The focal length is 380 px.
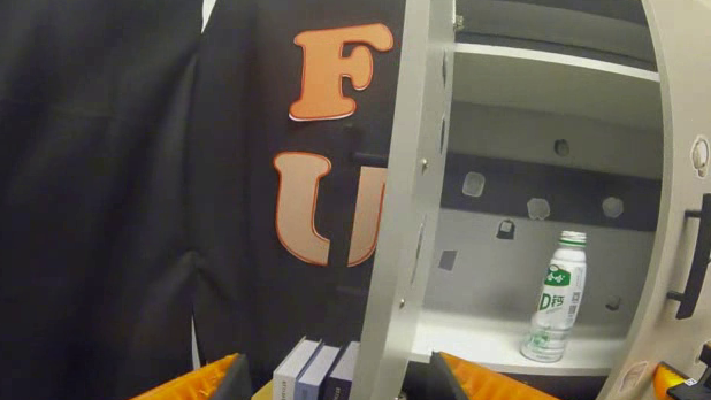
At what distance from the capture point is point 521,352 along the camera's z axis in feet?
1.432

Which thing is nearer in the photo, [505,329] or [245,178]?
[505,329]

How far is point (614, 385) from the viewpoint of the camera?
34.0 cm

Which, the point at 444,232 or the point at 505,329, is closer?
the point at 505,329

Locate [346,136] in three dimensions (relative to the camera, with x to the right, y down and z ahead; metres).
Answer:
(-0.020, -0.171, 0.857)

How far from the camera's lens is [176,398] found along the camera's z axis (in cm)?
9.8

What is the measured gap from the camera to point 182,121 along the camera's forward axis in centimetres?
83.4

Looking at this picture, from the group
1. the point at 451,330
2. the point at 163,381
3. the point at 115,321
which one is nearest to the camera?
the point at 451,330

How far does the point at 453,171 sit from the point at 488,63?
0.894ft

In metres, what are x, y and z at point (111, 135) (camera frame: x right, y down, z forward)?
(-0.510, -0.152, 0.636)

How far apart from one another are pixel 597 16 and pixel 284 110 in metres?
0.760

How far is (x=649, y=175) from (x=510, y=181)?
0.323m

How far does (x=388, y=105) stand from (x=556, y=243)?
50.9cm

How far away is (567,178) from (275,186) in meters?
0.674

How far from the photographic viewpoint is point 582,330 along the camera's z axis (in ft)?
1.762

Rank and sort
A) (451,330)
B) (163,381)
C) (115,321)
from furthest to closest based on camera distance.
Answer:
1. (163,381)
2. (115,321)
3. (451,330)

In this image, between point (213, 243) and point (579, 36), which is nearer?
point (579, 36)

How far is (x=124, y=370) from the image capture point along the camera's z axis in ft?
2.157

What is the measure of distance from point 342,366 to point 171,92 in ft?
2.599

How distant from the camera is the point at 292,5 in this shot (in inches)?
36.39

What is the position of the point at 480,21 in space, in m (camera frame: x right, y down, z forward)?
(0.253, -0.401, 0.622)

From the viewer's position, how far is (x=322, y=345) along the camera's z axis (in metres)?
0.570

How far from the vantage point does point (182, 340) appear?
82.8cm
